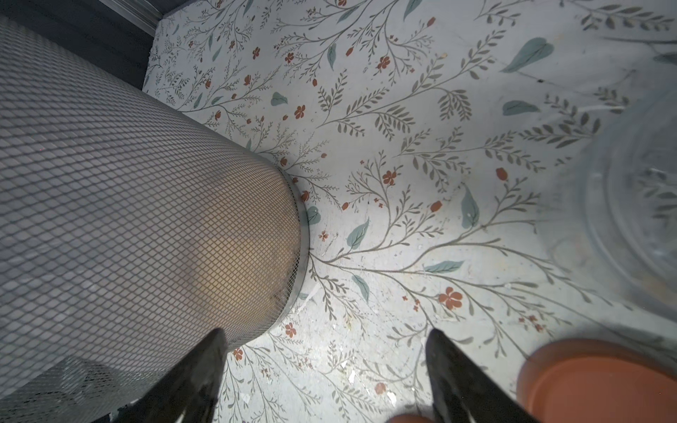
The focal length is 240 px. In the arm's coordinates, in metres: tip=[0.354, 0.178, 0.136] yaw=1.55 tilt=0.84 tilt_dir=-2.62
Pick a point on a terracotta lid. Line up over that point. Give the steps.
Terracotta lid: pixel (584, 381)
Going straight down, the gripper lands at: (403, 303)
Error right in the picture ≈ 0.100 m
Error up in the picture ≈ -0.029 m
Picture right, in the arm's axes = (cos(yaw), sin(yaw)) = (cos(1.55), sin(1.55)) = (0.021, 1.000)
Picture up, in the arm's axes = (-sin(yaw), cos(yaw)) = (-1.000, 0.021)
Move = error right × picture right + error up × picture up = 0.100 × (0.021, 1.000) + (-0.029) × (-1.000, 0.021) = (0.031, 0.099) m
New position = tip + move = (0.354, 0.178) + (0.031, 0.099) = (0.385, 0.277) m
Distance to move = √(0.031² + 0.099²) = 0.104 m
Lined up before moving (within 0.02 m)? 0.104 ≥ 0.02, so no
